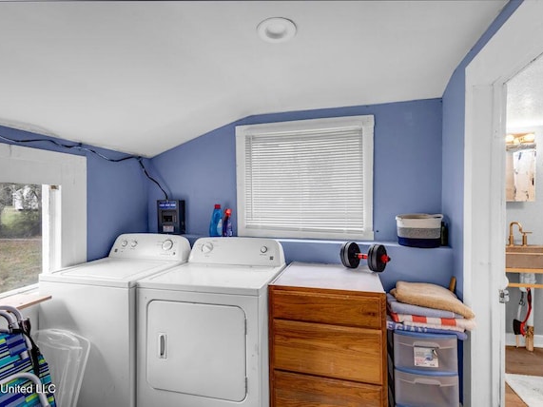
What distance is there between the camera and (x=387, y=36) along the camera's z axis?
144 centimetres

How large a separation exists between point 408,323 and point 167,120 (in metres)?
2.12

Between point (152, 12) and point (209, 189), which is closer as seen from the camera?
point (152, 12)

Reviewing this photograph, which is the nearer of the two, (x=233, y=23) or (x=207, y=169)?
(x=233, y=23)

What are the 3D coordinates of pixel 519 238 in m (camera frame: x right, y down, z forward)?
(2.39, 0.33, 2.74)

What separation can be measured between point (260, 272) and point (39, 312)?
4.69ft

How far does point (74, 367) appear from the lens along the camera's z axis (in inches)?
67.6

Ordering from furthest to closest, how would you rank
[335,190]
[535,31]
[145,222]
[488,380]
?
[145,222], [335,190], [488,380], [535,31]

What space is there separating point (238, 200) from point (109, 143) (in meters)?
1.11

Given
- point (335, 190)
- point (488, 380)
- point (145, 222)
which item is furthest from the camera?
point (145, 222)

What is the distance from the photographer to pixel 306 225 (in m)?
2.46

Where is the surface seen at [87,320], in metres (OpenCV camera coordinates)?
(-1.11, 0.71, 1.76)

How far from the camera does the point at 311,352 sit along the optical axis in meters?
1.60

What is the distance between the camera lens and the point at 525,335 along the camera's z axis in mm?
2599

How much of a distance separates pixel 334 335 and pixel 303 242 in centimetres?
81

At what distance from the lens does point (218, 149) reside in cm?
265

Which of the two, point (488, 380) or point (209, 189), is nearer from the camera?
point (488, 380)

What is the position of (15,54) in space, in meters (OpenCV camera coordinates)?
(-1.09, -0.64, 1.24)

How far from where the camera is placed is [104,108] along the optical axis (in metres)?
1.79

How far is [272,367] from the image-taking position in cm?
166

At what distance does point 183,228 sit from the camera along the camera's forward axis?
2.72m

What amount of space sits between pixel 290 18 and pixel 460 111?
117cm

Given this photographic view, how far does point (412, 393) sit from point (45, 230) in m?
2.59
